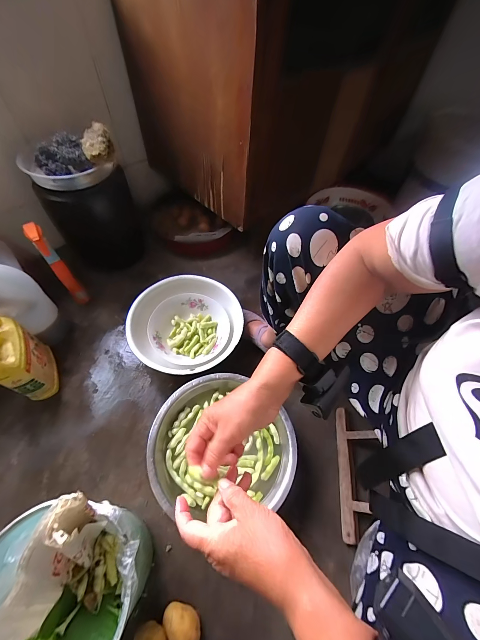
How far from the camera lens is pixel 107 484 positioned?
0.589 metres

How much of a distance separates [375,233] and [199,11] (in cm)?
59.6

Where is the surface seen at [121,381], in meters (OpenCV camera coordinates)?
(-0.312, 0.162, 0.709)

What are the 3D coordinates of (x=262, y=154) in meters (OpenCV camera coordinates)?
(0.067, -0.493, 0.802)

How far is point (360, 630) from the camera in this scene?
0.184 m

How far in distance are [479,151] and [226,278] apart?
36.50 inches

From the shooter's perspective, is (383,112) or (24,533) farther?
(383,112)

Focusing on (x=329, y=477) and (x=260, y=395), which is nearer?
(x=260, y=395)

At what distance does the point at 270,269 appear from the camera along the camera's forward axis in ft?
1.422

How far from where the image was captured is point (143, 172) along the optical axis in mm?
1006

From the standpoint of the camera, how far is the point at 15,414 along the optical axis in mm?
642

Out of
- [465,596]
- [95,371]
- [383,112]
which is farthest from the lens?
[383,112]

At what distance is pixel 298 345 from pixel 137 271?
2.430 ft

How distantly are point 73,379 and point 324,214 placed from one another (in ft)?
2.340

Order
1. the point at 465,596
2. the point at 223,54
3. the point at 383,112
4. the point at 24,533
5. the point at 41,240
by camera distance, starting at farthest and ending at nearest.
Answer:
the point at 383,112
the point at 41,240
the point at 223,54
the point at 24,533
the point at 465,596

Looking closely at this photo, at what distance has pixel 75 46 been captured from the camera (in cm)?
76.0

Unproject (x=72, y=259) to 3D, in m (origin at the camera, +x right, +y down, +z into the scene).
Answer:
(-0.494, -0.179, 0.795)

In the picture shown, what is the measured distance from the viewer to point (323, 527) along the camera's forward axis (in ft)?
1.900

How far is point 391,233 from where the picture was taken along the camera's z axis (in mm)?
271

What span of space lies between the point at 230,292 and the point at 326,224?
1.435 feet

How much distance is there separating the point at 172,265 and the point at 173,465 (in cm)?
61.9

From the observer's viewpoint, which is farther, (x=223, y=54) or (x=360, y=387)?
(x=223, y=54)

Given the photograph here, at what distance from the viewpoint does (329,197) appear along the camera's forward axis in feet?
3.422
